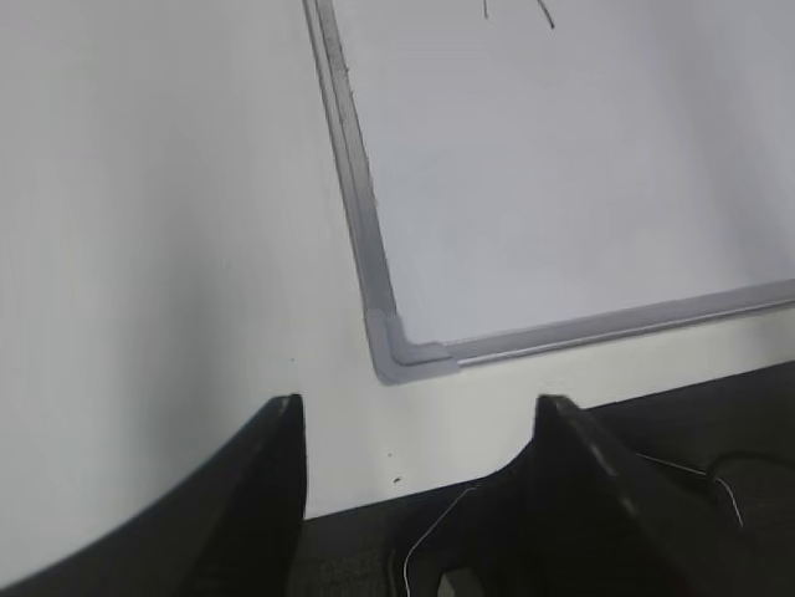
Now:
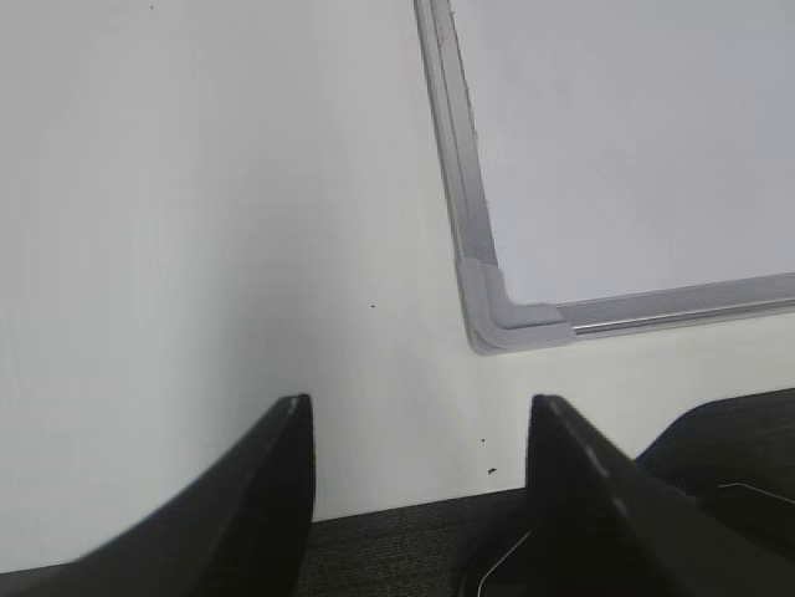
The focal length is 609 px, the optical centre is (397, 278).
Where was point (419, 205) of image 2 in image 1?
[330, 262]
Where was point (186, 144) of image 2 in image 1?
[119, 212]
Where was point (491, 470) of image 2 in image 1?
[396, 480]
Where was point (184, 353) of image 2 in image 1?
[129, 401]
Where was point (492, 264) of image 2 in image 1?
[392, 311]
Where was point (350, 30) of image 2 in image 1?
[264, 105]
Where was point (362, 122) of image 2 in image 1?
[278, 189]
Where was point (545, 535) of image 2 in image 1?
on the gripper
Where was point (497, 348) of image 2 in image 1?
[398, 381]
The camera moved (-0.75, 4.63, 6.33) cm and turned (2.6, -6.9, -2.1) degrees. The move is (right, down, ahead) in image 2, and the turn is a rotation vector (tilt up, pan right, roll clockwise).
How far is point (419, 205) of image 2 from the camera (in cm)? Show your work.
Same point in image 1: (330, 262)
Lens distortion: small
Without the rotation = (330, 262) rotated by (-2.6, 6.9, 2.1) degrees = (404, 289)
Disparity in y = 289 - 205 = 84 px
Pixels from centre = 289 - 278 = 11 px
Depth = (focal length × move down - pixels from centre × move ahead) / disparity = (609 × 4.63 - 11 × 6.33) / 84 = (2819.67 - 69.63) / 84 = 2750.04 / 84 = 32.7 cm
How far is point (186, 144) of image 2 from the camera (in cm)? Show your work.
Same point in image 1: (119, 212)
Lens distortion: small
Without the rotation = (119, 212) rotated by (-2.6, 6.9, 2.1) degrees = (206, 234)
Disparity in y = 234 - 144 = 90 px
Pixels from centre = 234 - 278 = -44 px
Depth = (focal length × move down - pixels from centre × move ahead) / disparity = (609 × 4.63 - (-44) × 6.33) / 90 = (2819.67 - (-278.52)) / 90 = 3098.19 / 90 = 34.4 cm
